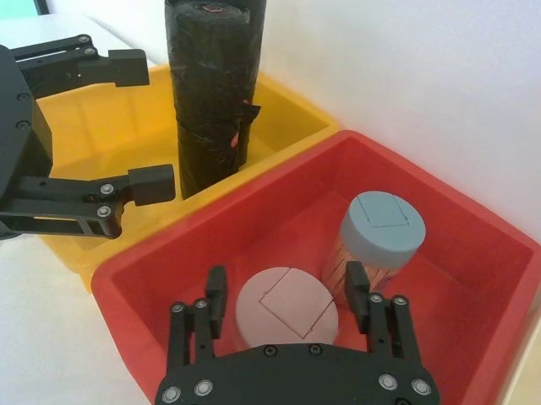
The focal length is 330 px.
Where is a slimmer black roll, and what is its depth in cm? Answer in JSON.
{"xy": [207, 31], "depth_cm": 18.6}
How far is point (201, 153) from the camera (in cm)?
24.9
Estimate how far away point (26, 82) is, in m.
0.16
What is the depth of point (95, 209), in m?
0.13
